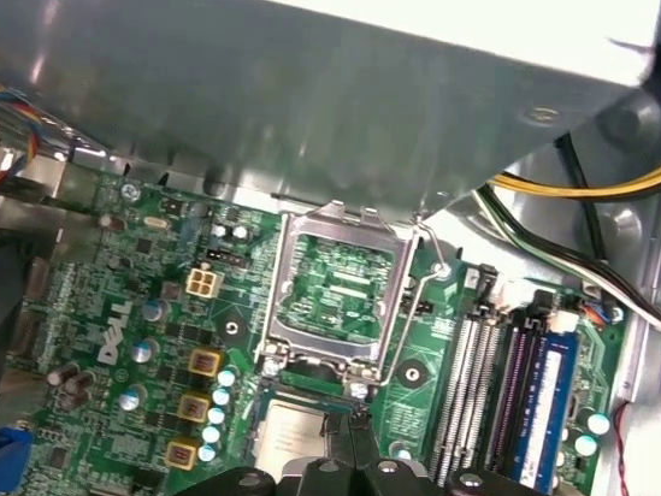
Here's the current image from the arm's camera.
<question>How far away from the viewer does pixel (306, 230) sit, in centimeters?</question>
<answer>around 18 cm</answer>
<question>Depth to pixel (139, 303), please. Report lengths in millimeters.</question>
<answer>around 194 mm</answer>
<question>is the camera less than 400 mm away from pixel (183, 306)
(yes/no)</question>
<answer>yes</answer>
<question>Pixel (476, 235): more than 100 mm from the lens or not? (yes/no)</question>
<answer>yes</answer>
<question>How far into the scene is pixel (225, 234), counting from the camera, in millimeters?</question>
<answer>around 194 mm</answer>
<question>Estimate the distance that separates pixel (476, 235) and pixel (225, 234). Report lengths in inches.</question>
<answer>around 4 in</answer>
